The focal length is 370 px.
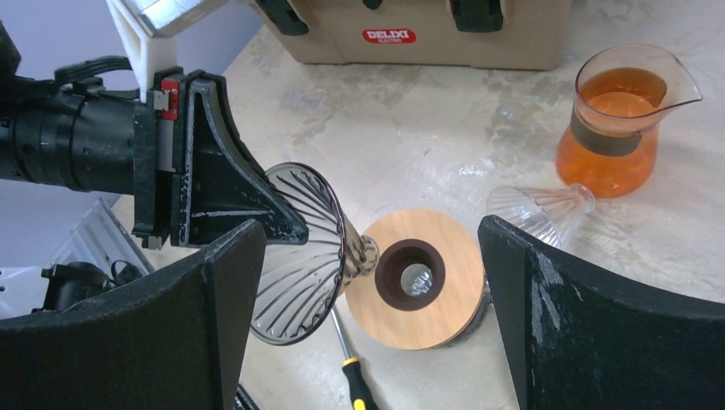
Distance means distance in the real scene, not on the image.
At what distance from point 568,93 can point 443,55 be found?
161 mm

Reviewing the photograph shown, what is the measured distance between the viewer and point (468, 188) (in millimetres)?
435

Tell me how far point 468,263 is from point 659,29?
38.3 centimetres

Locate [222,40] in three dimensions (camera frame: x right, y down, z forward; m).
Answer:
(-0.278, -0.321, 0.698)

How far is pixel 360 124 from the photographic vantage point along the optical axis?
21.05 inches

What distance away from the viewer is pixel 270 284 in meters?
0.25

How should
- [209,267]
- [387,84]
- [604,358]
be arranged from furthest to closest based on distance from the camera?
[387,84]
[209,267]
[604,358]

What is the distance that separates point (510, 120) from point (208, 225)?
36.8cm

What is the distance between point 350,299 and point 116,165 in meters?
0.20

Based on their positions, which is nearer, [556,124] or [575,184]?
[575,184]

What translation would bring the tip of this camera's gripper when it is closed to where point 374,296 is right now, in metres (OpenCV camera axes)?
(0.006, 0.047, 0.165)

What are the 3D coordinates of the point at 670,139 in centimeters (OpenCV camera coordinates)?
(30.7, -7.2, 37.4)

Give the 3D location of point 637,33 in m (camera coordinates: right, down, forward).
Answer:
(0.316, -0.209, 0.433)

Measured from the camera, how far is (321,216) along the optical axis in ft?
0.82

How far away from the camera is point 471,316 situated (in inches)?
11.04

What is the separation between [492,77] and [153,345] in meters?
0.50

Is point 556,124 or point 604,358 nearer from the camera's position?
point 604,358

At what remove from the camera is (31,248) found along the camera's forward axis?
66.2cm

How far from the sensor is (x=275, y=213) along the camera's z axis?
0.802 ft

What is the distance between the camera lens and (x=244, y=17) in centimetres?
70.6

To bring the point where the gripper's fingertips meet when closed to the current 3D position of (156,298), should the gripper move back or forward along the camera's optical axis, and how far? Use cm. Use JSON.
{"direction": "back", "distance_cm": 7.1}

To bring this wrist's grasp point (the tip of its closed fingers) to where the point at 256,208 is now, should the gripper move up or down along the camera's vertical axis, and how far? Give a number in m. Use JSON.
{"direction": "up", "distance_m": 0.027}

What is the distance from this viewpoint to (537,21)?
0.38 m

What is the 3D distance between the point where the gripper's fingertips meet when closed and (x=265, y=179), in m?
0.12

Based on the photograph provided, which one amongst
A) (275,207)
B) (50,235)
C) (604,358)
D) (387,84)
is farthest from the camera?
(50,235)

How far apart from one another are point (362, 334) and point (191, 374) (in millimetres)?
342

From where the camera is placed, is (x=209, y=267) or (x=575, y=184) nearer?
(x=209, y=267)
